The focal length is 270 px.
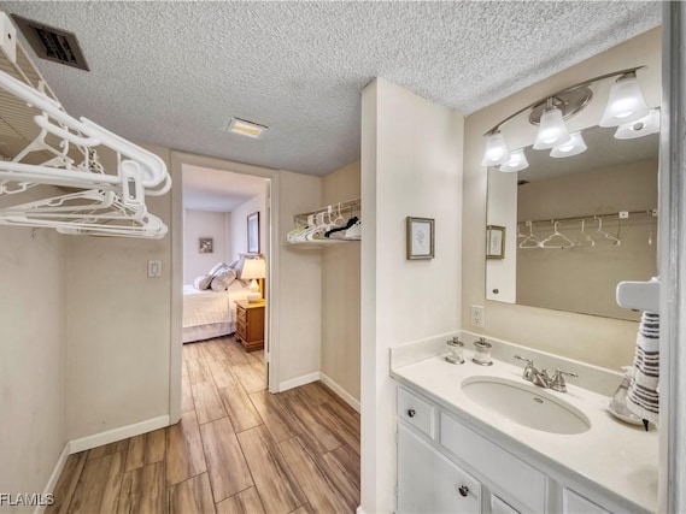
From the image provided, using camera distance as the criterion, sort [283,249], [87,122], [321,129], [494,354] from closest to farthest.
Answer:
[87,122], [494,354], [321,129], [283,249]

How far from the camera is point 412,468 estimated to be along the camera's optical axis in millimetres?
1249

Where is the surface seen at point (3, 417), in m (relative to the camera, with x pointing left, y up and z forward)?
(1.37, -0.65, 1.17)

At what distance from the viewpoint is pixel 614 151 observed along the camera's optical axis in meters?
1.06

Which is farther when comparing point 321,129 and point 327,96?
point 321,129

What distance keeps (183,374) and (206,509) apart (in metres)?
1.86

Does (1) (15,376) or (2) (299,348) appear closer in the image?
(1) (15,376)

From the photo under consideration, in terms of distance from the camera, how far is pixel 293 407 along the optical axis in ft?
8.01

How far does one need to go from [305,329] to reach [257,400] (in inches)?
30.1

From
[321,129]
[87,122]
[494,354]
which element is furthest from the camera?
[321,129]

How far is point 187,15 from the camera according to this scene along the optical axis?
962mm

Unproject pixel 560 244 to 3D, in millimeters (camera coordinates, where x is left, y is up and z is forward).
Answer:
(-1034, 58, 1224)

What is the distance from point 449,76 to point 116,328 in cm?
269

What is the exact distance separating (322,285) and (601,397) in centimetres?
227

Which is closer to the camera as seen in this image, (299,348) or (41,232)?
(41,232)

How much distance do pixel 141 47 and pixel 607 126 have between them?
191 cm

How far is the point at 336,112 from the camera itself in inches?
62.3

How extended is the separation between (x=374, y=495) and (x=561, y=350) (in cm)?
114

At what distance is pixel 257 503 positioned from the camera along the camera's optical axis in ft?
5.02

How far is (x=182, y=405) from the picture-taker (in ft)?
8.18

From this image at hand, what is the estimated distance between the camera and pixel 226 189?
4352mm

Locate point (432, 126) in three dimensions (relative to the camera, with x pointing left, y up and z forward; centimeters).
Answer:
(-50, 71, 146)

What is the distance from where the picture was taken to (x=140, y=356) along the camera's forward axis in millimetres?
2149
